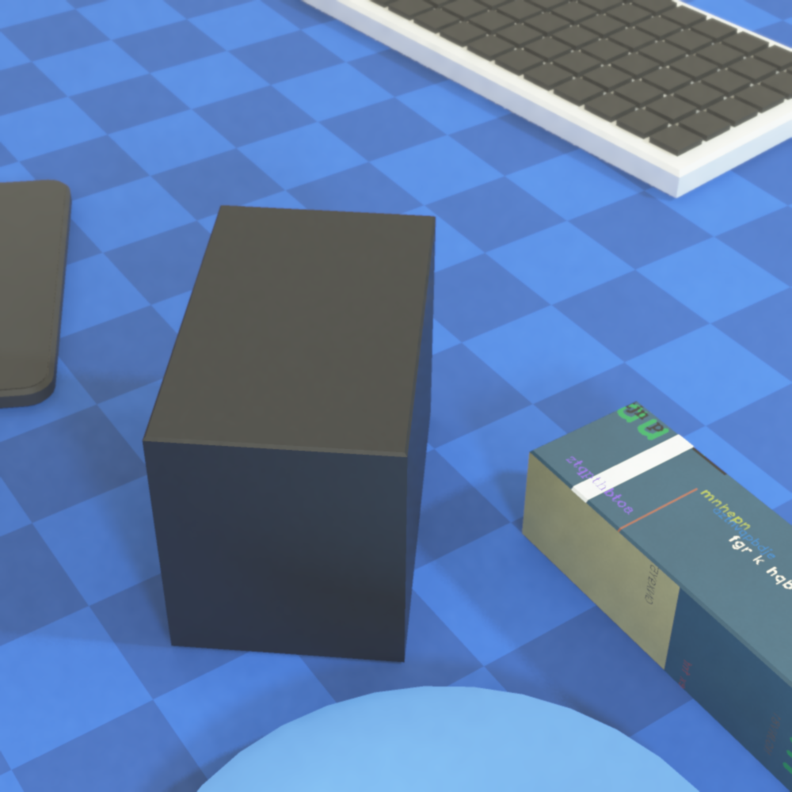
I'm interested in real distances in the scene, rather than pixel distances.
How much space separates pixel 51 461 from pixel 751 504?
0.228 metres

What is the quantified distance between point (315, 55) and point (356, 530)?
387 mm

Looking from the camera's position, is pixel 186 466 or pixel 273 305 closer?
pixel 186 466

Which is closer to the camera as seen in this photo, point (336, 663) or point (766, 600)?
point (766, 600)

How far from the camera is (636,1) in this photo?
725 millimetres

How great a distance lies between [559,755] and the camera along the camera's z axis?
38.2 centimetres

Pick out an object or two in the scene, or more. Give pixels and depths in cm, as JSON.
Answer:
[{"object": "box", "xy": [296, 434], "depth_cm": 37.5}]

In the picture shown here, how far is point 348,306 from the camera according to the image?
16.46 inches

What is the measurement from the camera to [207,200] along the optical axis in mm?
613

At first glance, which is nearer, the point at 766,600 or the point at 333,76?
the point at 766,600

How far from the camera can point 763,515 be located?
1.369ft

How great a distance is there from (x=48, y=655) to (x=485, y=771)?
13.3cm

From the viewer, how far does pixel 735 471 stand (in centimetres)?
48.6

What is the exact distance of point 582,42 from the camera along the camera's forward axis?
0.691 metres

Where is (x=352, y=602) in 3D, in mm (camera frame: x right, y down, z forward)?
(-12, 58, 407)

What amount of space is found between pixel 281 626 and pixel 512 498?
98 mm

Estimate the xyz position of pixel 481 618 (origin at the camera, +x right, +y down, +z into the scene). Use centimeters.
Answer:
(2.6, 6.7, 43.5)

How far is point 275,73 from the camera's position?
701 mm
